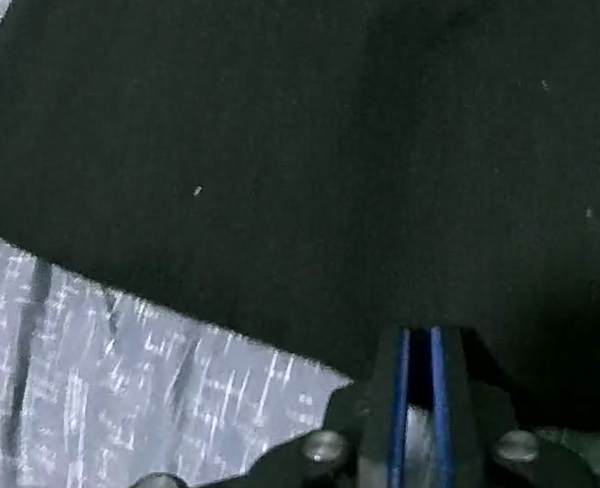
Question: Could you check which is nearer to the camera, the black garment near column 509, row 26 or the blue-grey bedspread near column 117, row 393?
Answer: It looks like the black garment is nearer.

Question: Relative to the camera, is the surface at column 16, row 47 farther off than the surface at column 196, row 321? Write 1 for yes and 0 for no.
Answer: 1

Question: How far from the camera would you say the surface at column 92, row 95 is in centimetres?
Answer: I'd estimate 17.4 cm.

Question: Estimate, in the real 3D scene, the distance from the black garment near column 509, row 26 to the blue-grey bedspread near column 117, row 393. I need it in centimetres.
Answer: ~15.3 cm

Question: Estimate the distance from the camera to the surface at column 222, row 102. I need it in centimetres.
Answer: Roughly 15.0 cm.

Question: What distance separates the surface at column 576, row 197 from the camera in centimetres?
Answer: The camera is 10.7 cm from the surface at column 576, row 197.

